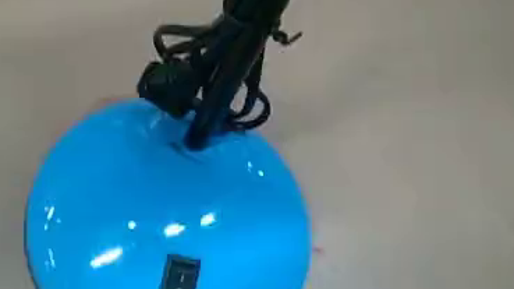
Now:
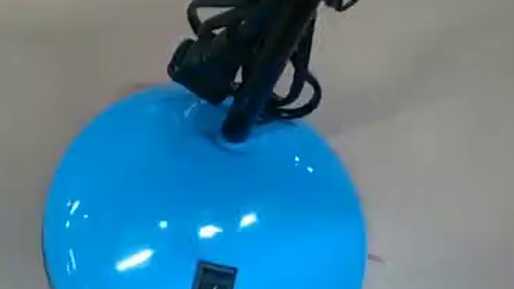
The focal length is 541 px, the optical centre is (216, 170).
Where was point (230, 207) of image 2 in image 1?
[192, 208]
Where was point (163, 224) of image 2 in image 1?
[132, 224]
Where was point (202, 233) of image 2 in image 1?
[168, 232]
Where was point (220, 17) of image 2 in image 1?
[183, 44]
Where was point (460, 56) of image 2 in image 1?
[390, 72]
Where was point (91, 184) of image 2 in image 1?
[68, 190]
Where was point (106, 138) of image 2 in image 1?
[80, 149]
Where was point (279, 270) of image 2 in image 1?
[236, 262]
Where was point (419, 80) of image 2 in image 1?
[356, 94]
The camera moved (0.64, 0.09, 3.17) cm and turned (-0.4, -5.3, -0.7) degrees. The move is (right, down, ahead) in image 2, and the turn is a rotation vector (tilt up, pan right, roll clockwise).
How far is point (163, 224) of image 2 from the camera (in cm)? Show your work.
Match in image 1: (132, 224)
Lens distortion: small
Corrected for the turn = (132, 224) rotated by (0.4, 5.3, 0.7) degrees = (182, 219)
Shift in x = 182 - 163 = 19 px
Pixels from centre = 182 - 216 = -34 px
Depth = (focal length × move right - pixels from centre × move ahead) / shift = (541 × 0.64 - (-34) × 3.17) / 19 = (346.24 - (-107.78)) / 19 = 454.02 / 19 = 23.9 cm
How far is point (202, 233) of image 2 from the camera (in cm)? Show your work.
Match in image 1: (168, 232)
Lens distortion: small
Corrected for the turn = (168, 232) rotated by (0.4, 5.3, 0.7) degrees = (217, 228)
Shift in x = 217 - 202 = 15 px
Pixels from centre = 217 - 216 = 1 px
Depth = (focal length × move right - pixels from centre × move ahead) / shift = (541 × 0.64 - 1 × 3.17) / 15 = (346.24 - 3.17) / 15 = 343.07 / 15 = 22.9 cm
